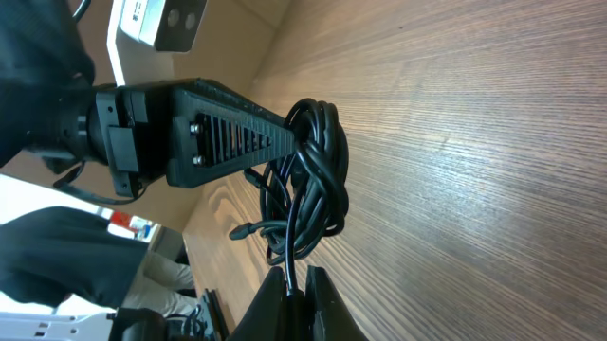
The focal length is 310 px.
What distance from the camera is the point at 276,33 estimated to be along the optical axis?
0.906 meters

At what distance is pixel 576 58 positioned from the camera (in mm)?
218

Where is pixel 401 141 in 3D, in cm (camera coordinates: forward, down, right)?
(32.7, -3.0, 10.8)

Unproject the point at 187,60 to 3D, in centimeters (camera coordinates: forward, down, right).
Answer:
(83.0, -29.7, -30.7)

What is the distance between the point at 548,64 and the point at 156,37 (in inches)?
10.88

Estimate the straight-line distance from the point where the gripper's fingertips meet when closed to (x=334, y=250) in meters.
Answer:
0.265

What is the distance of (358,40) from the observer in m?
0.491

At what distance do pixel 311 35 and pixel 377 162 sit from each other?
0.431 metres

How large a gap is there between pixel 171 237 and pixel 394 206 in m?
1.911

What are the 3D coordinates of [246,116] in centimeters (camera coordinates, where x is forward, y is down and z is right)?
(18.9, -3.3, -3.3)

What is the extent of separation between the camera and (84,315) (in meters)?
0.376

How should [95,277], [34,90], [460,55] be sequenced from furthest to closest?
[95,277] > [460,55] > [34,90]

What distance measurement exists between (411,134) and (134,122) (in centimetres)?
25.6

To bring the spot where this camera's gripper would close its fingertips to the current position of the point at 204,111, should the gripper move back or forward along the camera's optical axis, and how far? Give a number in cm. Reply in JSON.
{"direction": "forward", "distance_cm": 9.1}

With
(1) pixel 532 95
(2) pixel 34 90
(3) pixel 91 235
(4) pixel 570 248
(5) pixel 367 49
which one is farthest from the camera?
(3) pixel 91 235

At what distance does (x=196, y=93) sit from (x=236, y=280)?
412 mm

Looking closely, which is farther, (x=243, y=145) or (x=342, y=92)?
(x=342, y=92)

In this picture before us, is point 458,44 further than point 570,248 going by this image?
Yes

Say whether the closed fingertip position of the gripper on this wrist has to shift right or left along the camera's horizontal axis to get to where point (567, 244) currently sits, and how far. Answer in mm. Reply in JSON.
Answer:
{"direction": "right", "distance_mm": 161}

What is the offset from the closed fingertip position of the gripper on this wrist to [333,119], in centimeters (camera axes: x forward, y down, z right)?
(5.6, -5.9, 1.6)

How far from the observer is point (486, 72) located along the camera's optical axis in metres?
0.274

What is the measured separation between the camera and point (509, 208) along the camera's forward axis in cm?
21.7

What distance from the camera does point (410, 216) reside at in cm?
28.3

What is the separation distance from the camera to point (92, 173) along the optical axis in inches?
31.18

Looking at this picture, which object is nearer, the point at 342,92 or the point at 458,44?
the point at 458,44

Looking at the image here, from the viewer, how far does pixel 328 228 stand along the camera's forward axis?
0.140 metres

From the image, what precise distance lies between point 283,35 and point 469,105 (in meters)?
0.677
